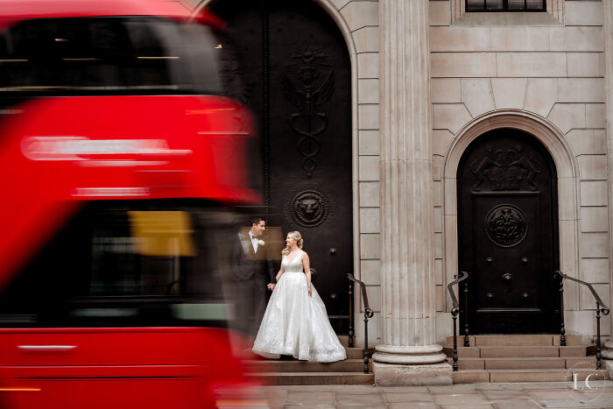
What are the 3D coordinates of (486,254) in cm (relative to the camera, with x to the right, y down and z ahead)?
(295, 82, 1316)

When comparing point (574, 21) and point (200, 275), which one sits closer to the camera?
point (200, 275)

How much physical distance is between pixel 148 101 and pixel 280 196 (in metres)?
6.91

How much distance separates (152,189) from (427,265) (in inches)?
265

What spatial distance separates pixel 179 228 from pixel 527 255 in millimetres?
8334

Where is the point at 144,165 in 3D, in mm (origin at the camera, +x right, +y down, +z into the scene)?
(-1265, -309, 6293)

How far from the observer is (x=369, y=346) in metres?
12.7

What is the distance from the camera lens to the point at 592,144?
13078 mm

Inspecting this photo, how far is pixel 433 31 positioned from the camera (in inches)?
516

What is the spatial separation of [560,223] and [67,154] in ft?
29.8

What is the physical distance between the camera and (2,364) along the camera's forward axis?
6102 mm

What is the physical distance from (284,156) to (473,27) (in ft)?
12.3

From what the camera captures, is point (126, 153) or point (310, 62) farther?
point (310, 62)

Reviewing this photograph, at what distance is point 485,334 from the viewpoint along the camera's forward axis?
13.1 m

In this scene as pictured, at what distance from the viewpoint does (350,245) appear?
520 inches

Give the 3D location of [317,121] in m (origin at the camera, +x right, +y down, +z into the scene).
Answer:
(0.18, -1.39, 13.39)

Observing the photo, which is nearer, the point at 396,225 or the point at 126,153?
the point at 126,153

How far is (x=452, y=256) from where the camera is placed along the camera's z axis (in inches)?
510

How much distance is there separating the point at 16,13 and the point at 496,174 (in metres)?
8.63

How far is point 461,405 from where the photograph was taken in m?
10.3

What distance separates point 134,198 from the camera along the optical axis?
6.22 meters
